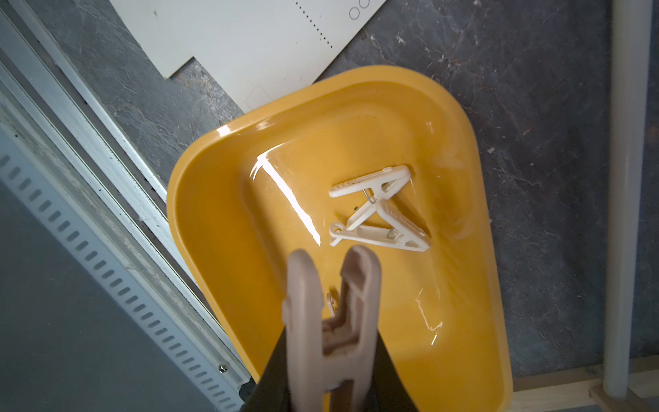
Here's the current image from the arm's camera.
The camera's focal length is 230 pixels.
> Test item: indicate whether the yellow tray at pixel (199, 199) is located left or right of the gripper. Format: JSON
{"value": "left"}
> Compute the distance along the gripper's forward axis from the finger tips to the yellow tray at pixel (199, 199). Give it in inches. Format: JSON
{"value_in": 2.5}
